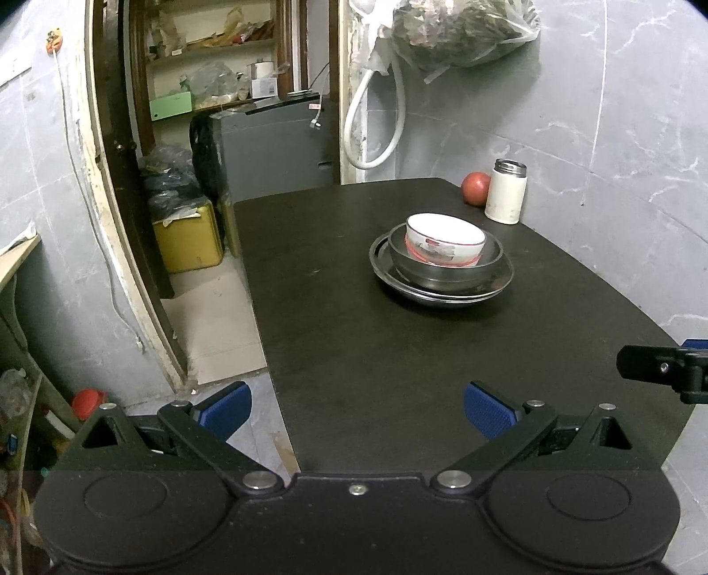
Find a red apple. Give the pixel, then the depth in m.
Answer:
[476,188], 0.569 m

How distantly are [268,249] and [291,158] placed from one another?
893 mm

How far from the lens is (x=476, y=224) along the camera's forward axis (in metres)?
0.533

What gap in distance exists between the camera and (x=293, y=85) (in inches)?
66.03

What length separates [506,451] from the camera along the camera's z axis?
0.217ft

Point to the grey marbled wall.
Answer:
(620, 133)

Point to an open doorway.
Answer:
(133, 177)

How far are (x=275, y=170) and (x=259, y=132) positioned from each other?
17.1 centimetres

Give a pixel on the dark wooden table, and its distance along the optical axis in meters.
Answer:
[398,354], 0.298 meters

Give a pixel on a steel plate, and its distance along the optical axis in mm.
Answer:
(443, 292), 326 mm

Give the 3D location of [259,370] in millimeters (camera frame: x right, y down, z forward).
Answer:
(-387, 262, 1242)

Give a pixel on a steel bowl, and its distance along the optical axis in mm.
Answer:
(443, 270), 310 mm

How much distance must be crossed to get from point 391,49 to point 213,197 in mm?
1360

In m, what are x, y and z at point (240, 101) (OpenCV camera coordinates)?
(-0.725, -1.240, 1.653)

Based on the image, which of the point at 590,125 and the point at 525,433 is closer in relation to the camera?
the point at 525,433

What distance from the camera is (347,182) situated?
38.62 inches

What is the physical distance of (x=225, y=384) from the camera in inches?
46.41

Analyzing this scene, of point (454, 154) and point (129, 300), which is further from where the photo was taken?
point (129, 300)

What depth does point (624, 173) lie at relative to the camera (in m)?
0.329

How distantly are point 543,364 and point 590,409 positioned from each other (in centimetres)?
6.8

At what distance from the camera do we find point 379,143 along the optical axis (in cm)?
88.8

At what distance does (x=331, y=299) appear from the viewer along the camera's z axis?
0.363 meters
